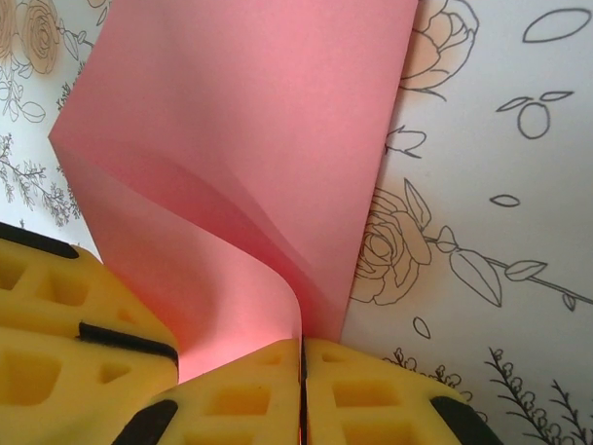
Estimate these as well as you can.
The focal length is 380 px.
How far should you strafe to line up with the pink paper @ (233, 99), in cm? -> left: 1.7 centimetres
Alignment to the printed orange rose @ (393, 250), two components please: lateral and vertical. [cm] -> right: 1.8 centimetres, up: 3.2 centimetres
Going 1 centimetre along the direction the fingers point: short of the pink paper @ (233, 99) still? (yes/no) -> yes
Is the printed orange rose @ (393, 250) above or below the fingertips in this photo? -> above
